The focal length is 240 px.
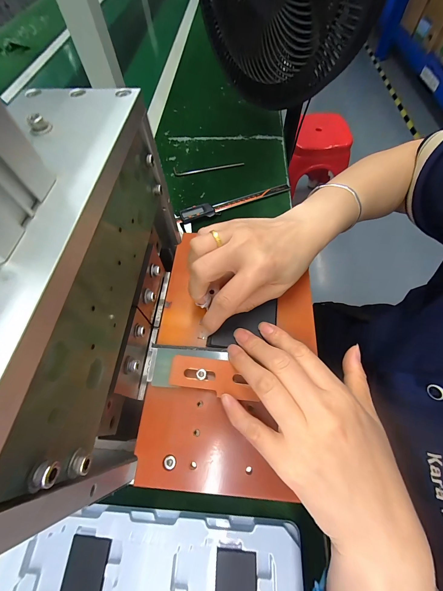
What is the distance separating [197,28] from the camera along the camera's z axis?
0.639 m

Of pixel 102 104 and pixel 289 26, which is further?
pixel 289 26

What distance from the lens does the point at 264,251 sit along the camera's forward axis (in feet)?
0.600

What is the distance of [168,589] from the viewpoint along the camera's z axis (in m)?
0.212

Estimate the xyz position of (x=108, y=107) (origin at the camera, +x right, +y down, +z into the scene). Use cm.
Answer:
(-7.1, -11.8, 15.1)

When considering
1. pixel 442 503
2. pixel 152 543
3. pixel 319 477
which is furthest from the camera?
pixel 152 543

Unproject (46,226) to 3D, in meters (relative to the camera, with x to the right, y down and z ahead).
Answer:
(-0.078, -0.031, 0.107)

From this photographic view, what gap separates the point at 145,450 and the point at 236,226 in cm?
18.5

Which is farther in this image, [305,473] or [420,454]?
[420,454]

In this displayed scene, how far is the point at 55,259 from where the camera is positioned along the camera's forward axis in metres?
0.105

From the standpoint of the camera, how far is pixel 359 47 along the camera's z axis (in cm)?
38.6

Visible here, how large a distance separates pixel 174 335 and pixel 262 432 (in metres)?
0.104

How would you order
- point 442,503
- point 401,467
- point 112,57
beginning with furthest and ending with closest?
point 112,57 → point 401,467 → point 442,503

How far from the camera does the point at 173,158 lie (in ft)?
1.701

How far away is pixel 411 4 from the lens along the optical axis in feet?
5.411

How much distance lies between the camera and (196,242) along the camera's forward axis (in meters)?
0.182

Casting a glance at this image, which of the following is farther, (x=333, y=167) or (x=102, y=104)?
(x=333, y=167)

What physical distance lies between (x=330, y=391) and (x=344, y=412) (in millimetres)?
14

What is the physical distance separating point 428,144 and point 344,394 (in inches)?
11.11

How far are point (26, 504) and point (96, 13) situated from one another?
51.4 cm

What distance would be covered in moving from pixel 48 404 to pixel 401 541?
0.195 metres

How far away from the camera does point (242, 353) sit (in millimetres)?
187

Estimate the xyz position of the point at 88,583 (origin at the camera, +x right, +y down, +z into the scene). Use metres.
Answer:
(-0.130, 0.282, 0.235)
